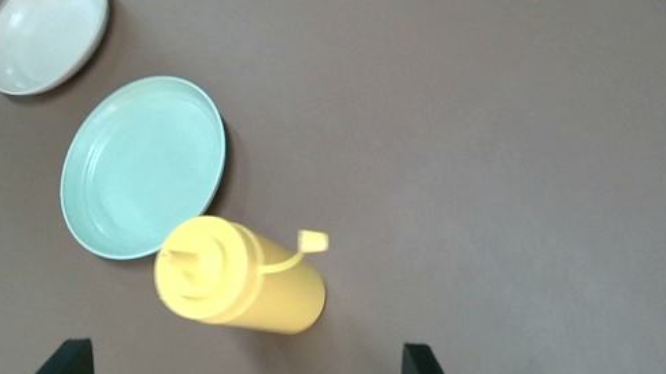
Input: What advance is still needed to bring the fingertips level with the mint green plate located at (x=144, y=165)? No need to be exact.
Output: 40cm.
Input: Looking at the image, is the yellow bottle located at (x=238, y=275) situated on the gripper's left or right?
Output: Left.
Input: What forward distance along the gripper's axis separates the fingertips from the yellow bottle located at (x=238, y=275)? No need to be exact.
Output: 14cm.
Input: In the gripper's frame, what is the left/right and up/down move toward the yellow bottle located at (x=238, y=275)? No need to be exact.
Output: 2cm to the left, 2cm down.
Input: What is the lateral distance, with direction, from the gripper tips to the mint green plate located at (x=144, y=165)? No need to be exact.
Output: 14cm to the left.
